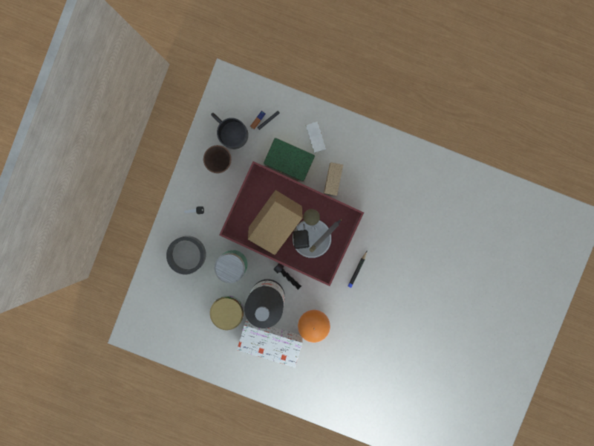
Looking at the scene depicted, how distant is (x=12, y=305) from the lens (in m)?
2.113

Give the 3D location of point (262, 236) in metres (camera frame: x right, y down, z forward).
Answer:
(-0.084, 0.032, 1.999)

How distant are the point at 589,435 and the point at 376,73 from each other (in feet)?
4.838

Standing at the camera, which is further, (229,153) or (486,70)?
(486,70)

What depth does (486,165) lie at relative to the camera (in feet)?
6.827

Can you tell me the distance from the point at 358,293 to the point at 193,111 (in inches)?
42.49

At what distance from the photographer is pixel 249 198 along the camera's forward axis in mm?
2083

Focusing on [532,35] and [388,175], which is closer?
[388,175]

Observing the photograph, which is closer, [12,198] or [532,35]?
[12,198]

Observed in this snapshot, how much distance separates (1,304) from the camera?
6.614 ft

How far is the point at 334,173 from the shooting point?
1.998 metres

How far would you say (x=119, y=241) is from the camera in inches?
112.97

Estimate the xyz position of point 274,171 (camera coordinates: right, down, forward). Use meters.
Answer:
(-0.055, -0.126, 2.008)

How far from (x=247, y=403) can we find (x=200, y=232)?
1.008 meters

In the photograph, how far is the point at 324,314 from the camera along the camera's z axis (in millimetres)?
2060

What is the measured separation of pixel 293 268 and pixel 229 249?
18.4 cm

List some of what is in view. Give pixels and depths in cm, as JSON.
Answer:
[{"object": "plug", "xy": [301, 238], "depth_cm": 202.1}, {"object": "box", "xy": [275, 222], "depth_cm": 198.4}]

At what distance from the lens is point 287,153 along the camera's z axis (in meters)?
2.056
